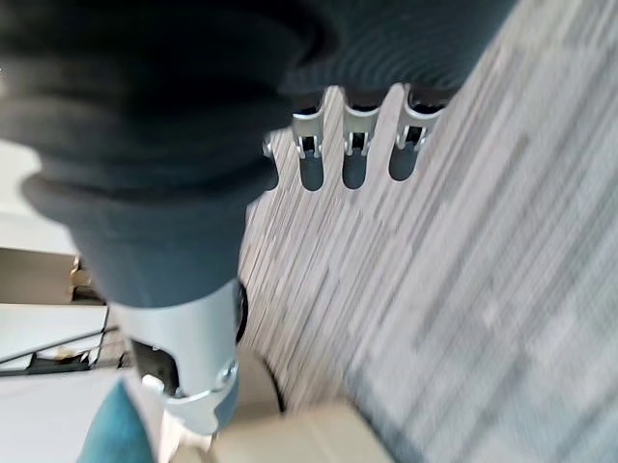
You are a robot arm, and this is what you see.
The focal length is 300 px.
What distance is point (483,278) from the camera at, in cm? Somewhere near 59.8 centimetres.
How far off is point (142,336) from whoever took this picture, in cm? It's about 6.2 centimetres away.
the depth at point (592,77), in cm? Roughly 49.5 centimetres from the viewpoint.
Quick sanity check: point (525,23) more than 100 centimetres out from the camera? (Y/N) N
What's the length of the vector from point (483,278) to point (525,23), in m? Around 0.497 metres, point to point.
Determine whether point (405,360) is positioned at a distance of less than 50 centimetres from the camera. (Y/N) N
